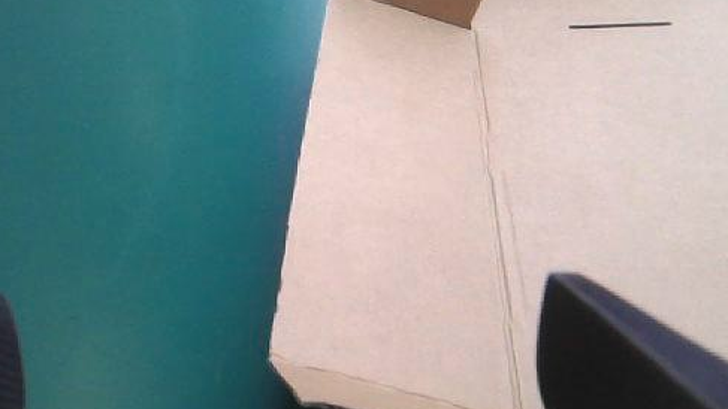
Would the box at (531, 109) remain out ahead of the end effector after it moves 20 centimetres forward? Return a boolean. Answer: True
how far left or right do the fingers have to go to be in line with the box at (531, 109) Answer: 15.2 centimetres right.
